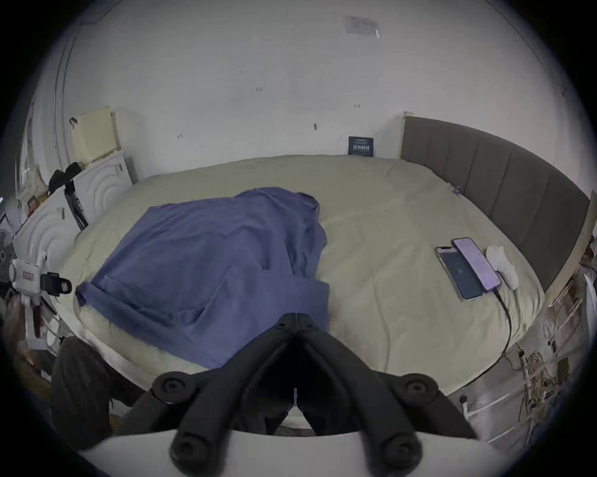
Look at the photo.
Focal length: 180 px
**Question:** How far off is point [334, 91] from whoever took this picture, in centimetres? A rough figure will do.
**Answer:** 83 centimetres

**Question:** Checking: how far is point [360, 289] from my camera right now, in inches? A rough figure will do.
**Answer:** 11 inches

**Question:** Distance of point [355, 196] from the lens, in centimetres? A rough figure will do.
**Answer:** 51 centimetres

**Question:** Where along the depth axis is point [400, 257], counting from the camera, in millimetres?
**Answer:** 315 millimetres

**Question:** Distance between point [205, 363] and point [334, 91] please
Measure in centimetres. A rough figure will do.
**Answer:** 130 centimetres

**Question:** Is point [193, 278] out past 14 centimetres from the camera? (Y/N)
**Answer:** Y

